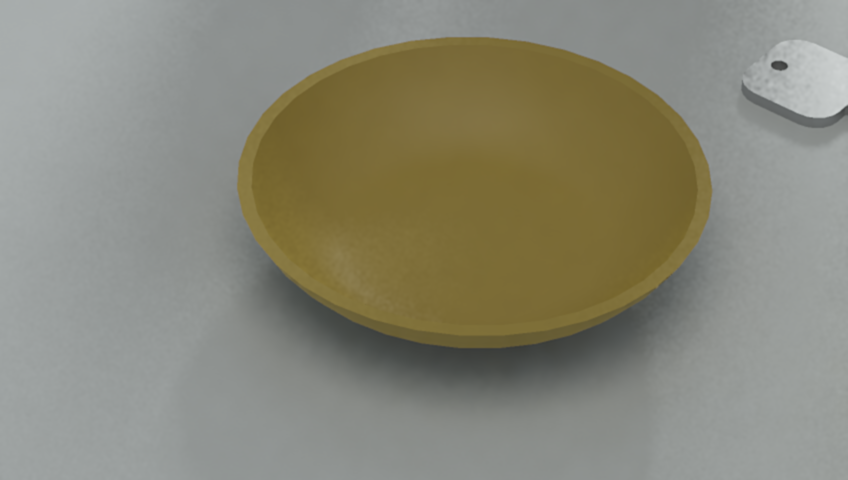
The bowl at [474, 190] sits 60 centimetres from the camera.
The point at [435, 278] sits 58 centimetres from the camera.
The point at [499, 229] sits 59 centimetres from the camera.
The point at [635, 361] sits 56 centimetres from the camera.
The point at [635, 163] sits 59 centimetres from the camera.
